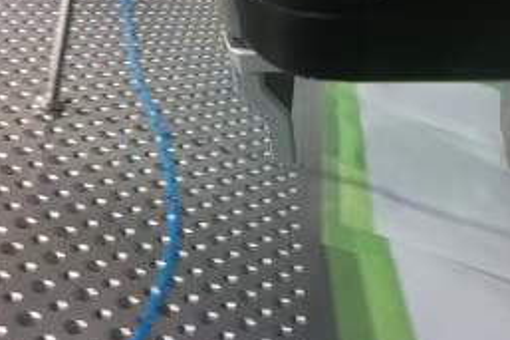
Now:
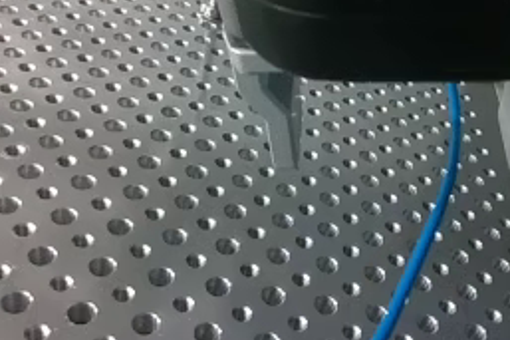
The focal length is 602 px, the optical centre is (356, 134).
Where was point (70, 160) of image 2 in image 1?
out of view
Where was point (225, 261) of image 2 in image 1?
out of view
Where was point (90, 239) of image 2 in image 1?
out of view
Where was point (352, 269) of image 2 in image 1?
out of view
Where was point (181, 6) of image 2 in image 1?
[17, 97]
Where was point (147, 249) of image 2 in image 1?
out of view
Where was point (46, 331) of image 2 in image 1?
out of view
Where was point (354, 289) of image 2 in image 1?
out of view
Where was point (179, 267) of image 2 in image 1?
out of view
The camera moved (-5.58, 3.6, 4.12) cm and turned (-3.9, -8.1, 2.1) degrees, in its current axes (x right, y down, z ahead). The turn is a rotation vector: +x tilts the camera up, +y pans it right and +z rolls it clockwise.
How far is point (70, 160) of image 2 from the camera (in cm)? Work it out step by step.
Match in image 1: out of view, so can't triangulate
Depth ~ 24.9 cm
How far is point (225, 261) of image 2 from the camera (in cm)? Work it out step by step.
Match in image 1: out of view, so can't triangulate
Depth ~ 22.6 cm
